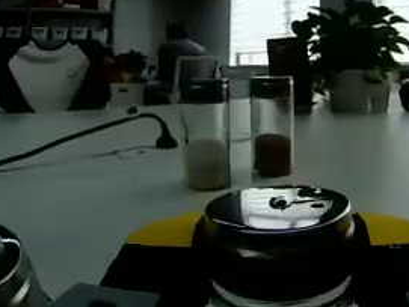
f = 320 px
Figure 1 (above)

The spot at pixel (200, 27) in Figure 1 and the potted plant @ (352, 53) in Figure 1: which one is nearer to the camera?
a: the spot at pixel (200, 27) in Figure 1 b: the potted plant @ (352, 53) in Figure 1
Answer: b
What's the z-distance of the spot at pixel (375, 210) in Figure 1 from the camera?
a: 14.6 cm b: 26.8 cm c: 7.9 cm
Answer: b
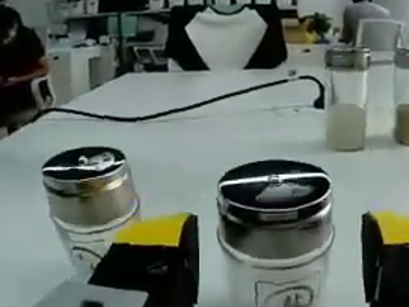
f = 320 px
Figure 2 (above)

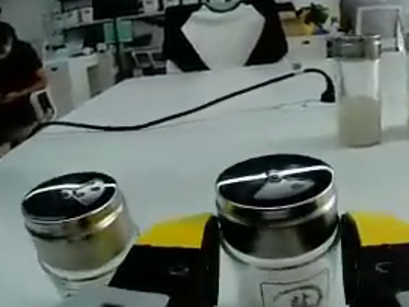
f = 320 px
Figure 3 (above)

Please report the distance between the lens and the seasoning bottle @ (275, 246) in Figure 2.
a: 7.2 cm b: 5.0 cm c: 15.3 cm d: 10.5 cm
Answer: d
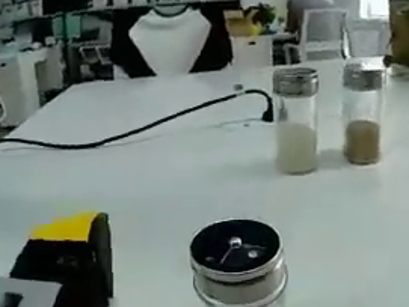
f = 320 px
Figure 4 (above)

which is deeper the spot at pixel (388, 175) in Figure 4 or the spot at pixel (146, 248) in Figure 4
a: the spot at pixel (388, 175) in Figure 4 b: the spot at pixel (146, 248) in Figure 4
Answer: a
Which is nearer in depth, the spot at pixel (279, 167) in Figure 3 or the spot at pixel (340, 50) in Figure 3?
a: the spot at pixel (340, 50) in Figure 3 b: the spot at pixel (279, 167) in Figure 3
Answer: b
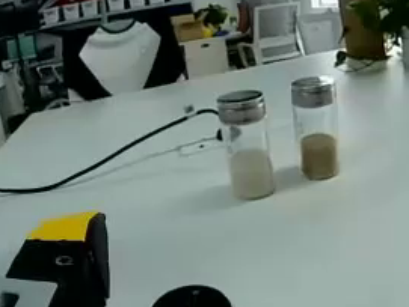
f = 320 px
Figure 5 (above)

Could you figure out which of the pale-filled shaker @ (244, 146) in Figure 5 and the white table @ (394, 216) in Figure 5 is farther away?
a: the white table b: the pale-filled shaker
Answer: b
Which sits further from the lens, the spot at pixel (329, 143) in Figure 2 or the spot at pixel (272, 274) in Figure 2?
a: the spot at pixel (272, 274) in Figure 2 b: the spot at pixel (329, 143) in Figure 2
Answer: b
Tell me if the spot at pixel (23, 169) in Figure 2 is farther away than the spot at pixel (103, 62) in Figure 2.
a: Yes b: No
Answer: b
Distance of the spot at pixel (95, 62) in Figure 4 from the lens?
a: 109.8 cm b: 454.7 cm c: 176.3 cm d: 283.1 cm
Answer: b
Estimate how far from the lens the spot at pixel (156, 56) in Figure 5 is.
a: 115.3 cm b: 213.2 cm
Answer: a
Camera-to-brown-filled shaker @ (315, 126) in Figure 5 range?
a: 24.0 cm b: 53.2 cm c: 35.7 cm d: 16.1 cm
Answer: c
